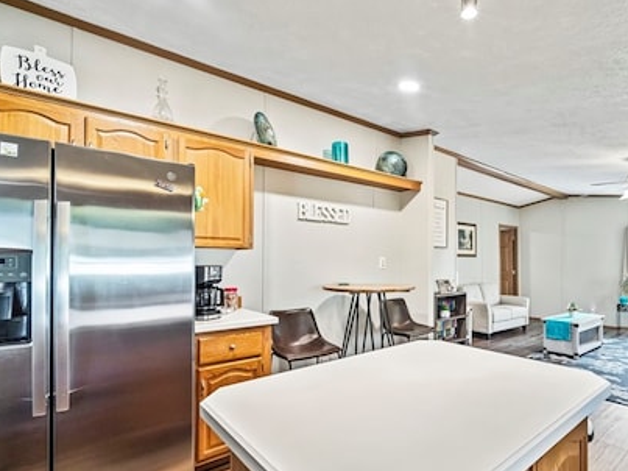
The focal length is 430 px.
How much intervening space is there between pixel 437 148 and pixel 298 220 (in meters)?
2.06

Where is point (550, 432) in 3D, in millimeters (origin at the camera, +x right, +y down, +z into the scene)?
(572, 476, 929)

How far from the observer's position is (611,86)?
9.11 ft

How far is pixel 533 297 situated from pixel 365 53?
7.96 m

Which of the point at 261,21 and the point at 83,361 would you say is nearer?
the point at 83,361

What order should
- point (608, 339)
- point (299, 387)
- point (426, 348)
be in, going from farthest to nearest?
point (608, 339)
point (426, 348)
point (299, 387)

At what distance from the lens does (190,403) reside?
7.32 ft

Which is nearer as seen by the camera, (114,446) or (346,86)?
(114,446)

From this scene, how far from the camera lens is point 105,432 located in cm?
199

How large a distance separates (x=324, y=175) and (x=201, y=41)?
1388 millimetres

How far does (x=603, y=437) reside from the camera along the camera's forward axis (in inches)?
112

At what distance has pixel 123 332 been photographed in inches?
81.0

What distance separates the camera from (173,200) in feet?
7.39

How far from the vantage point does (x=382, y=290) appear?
3476 millimetres

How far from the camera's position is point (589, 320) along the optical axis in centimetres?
551

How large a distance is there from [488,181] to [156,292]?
586 cm

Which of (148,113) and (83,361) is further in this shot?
(148,113)

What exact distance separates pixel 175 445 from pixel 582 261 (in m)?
8.46

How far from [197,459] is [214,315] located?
2.72 feet

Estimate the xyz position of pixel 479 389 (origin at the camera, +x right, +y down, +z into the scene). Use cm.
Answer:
(52, 48, 125)

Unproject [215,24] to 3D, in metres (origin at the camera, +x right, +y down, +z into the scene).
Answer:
(-0.50, -1.14, 2.48)

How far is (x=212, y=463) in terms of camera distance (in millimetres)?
2704

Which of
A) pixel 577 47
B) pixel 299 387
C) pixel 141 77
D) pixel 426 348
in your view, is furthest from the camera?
pixel 141 77
